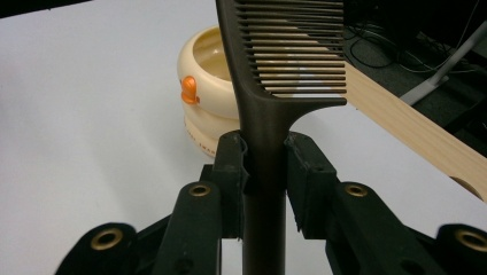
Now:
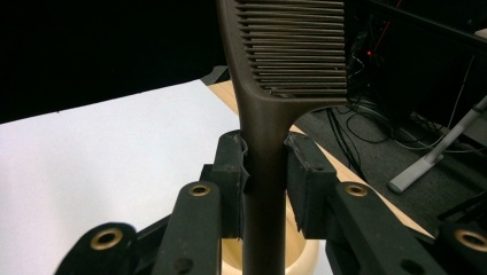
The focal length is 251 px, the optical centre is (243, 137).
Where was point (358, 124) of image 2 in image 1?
[363, 49]
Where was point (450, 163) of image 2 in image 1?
[455, 84]
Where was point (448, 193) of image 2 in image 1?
[448, 113]
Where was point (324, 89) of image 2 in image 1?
moved
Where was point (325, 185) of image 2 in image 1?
on the gripper
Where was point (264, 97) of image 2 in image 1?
moved
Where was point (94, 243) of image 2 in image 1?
on the gripper
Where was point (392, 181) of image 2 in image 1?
hidden
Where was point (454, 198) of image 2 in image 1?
[453, 118]
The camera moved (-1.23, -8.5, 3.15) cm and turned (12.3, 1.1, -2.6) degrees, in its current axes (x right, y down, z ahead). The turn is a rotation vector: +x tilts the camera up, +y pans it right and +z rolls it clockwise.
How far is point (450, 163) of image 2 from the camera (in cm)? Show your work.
Match in image 1: (455, 84)
Lens distortion: small
Corrected for the turn = (455, 84) rotated by (-12.3, -1.1, 2.6) degrees = (444, 148)
Parallax in y = 148 − 163 = -15 px
Pixels from centre = 148 − 137 = 11 px
Depth = (focal length × move down − pixels from centre × move ahead) / parallax = (251 × (-8.5) − 11 × 3.15) / (-15) = (-2133.5 − 34.65) / (-15) = -2168.15 / (-15) = 144.5 cm
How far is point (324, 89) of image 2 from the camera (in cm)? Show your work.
Match in image 1: it moved, so can't triangulate
Depth by eye ≈ 8.5 cm
